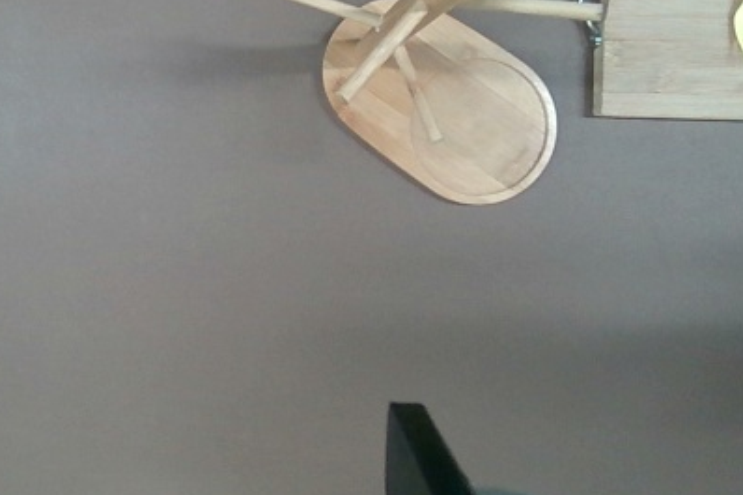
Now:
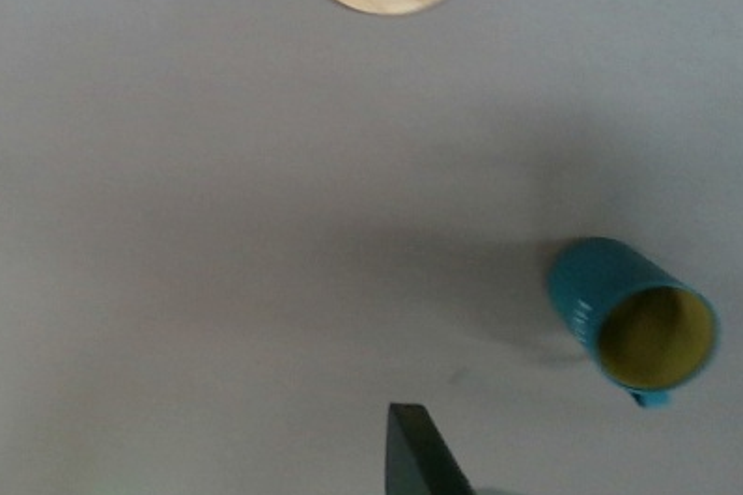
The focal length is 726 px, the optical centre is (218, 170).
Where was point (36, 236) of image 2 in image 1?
[201, 444]
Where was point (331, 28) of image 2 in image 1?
[441, 221]
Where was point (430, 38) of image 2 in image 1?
[524, 217]
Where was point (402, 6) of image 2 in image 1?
[497, 195]
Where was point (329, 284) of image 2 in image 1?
[477, 449]
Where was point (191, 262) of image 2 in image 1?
[348, 447]
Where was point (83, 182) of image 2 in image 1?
[241, 386]
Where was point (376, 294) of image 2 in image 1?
[520, 451]
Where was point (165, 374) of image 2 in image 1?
out of view
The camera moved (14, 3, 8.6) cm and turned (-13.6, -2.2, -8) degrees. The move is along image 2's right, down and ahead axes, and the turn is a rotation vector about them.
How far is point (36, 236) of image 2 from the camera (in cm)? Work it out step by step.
Same point in image 1: (201, 444)
Lens distortion: small
With the camera's turn undone = (201, 444) rotated by (13.6, 2.2, 8) degrees = (205, 258)
Disparity in x = 205 - 36 = 169 px
Pixels from centre = 205 - 218 = -13 px
Depth = (focal length * move right - pixels from centre * move ahead) / disparity = (726 * 14 - (-13) * 8.6) / 169 = (10164 - (-111.8)) / 169 = 10275.8 / 169 = 60.8 cm
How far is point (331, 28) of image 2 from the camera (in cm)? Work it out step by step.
Same point in image 1: (441, 221)
Lens distortion: small
With the camera's turn undone = (441, 221) rotated by (13.6, 2.2, 8) degrees = (476, 81)
Disparity in x = 476 - 331 = 145 px
Pixels from centre = 476 - 218 = 258 px
Depth = (focal length * move right - pixels from centre * move ahead) / disparity = (726 * 14 - 258 * 8.6) / 145 = (10164 - 2218.8) / 145 = 7945.2 / 145 = 54.8 cm
